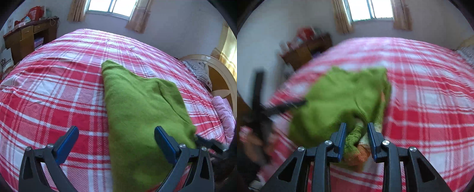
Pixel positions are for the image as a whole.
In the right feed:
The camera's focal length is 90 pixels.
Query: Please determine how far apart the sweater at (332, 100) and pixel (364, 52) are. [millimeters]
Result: Approximately 428 millimeters.
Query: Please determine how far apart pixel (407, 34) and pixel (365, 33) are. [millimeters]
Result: Approximately 928 millimeters.
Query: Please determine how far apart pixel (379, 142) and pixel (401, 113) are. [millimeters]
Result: Approximately 113 millimeters.
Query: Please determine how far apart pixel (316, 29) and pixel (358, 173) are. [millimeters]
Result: Approximately 2696 millimeters.
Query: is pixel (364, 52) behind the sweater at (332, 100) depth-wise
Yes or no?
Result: Yes.
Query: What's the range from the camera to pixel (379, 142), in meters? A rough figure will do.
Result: Approximately 0.08 meters.
